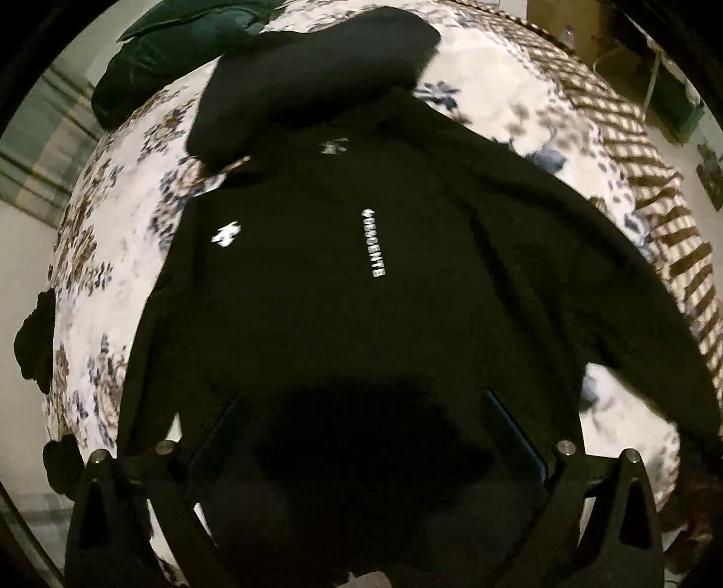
How far back from the lens is the point at column 420, row 405, in inches? Number only. 6.2
Let me know whether the black hoodie near column 343, row 281 is farther from the camera than 18 inches. Answer yes or no. No.
How far is the black hoodie near column 343, row 281 from the point at column 420, row 405, in inches? Number only. 3.8
Estimate depth: the point at column 196, row 359. [inches] Number only. 8.0
How far away from the viewer does the point at column 189, row 387 sit, in inches? Number only. 7.8
Which is nearer to the camera, would you say: the point at column 575, row 321 or the point at column 463, row 153? point at column 575, row 321
